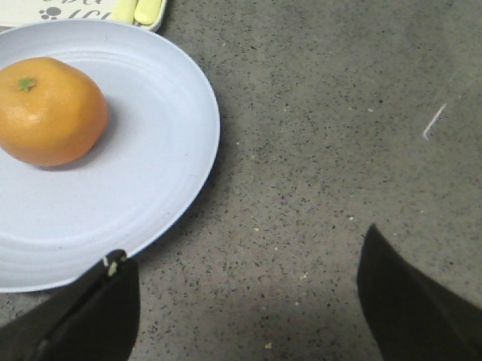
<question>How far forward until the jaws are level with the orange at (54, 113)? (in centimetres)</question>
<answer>Around 13.7 cm.</answer>
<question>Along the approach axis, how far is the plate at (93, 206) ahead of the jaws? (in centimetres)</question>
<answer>Around 13.5 cm.</answer>
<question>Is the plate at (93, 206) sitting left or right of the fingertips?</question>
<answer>Left.</answer>
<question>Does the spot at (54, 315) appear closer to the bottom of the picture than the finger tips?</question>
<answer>Yes.</answer>
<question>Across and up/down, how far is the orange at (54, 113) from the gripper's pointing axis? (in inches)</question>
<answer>Left: 4.8 in; up: 0.9 in.</answer>
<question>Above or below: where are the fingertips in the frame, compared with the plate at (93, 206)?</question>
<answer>Below.</answer>
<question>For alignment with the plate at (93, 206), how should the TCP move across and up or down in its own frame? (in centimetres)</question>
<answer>Left: 10.5 cm; down: 4.3 cm.</answer>
